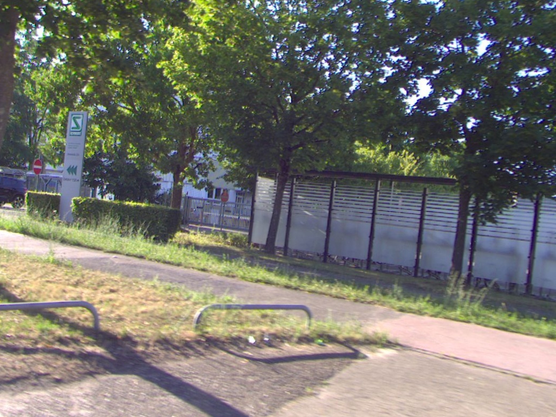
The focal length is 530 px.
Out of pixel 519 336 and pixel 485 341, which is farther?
pixel 519 336

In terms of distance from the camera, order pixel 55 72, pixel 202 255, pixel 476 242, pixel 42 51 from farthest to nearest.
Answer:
pixel 55 72 → pixel 476 242 → pixel 202 255 → pixel 42 51

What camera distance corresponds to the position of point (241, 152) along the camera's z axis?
15.6 m

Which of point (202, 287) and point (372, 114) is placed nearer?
point (202, 287)

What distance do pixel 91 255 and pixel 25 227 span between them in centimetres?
360

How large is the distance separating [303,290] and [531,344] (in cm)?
376

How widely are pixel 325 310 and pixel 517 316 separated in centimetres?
335

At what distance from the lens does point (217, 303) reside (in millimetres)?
7409

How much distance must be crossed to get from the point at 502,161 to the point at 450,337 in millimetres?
7023

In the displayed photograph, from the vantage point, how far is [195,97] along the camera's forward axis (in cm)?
1412

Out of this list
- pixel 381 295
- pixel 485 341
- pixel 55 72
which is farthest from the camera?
pixel 55 72

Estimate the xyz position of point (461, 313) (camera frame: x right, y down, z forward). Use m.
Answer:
(2.93, 1.62, 8.72)

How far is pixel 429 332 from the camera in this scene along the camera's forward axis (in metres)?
7.50

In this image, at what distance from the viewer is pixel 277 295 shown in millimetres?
8897

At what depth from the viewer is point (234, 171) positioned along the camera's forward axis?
2619 cm

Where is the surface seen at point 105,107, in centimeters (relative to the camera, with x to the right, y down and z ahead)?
(-637, -357, 1900)

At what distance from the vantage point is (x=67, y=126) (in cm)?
2079

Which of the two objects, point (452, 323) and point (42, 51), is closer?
point (42, 51)

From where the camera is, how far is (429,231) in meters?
16.3

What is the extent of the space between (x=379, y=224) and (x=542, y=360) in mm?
10452

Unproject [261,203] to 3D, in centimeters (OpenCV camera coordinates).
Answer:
(-64, -18, 1910)

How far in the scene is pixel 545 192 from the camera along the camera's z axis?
1155 centimetres

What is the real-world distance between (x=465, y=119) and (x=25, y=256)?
33.0 ft
